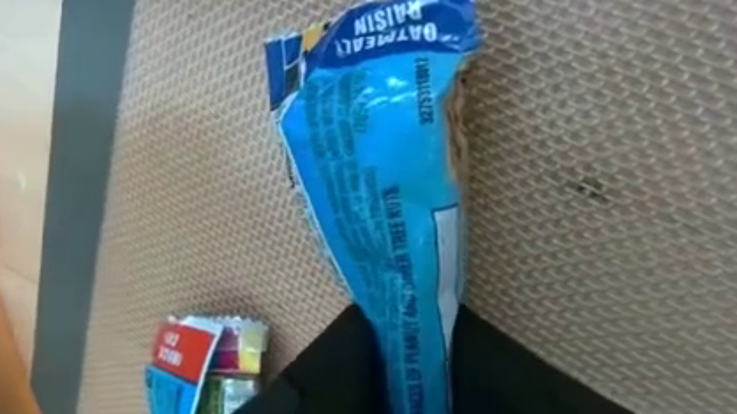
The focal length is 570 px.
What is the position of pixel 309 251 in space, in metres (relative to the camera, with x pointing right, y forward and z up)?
(-0.013, 0.124, -0.010)

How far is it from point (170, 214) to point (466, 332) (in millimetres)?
86

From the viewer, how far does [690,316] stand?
92 millimetres

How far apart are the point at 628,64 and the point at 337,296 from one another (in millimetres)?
70

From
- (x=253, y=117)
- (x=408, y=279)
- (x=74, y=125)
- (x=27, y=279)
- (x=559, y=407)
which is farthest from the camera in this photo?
(x=27, y=279)

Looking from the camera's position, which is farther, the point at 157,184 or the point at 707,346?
the point at 157,184

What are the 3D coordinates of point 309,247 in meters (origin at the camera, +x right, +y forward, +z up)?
(-0.013, 0.124, -0.009)

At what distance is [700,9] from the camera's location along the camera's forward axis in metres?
0.083

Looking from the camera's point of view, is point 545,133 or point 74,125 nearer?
point 545,133

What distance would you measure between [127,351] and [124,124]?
0.221ft

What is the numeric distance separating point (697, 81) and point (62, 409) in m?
0.207

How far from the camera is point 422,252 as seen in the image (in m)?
0.086

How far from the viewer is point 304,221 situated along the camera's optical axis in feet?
0.406

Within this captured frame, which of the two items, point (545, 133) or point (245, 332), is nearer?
point (545, 133)

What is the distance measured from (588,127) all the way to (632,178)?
0.42 inches

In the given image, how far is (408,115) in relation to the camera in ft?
0.274

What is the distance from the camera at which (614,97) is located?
90 millimetres

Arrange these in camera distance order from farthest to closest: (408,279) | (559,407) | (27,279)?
1. (27,279)
2. (408,279)
3. (559,407)

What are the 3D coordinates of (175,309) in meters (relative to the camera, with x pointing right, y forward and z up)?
(-0.051, 0.149, -0.027)

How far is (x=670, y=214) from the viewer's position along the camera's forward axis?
90 millimetres

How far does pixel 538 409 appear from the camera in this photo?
2.56 inches

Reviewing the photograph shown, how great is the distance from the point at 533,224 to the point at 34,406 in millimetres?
192

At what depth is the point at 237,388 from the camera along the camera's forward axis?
0.407 feet
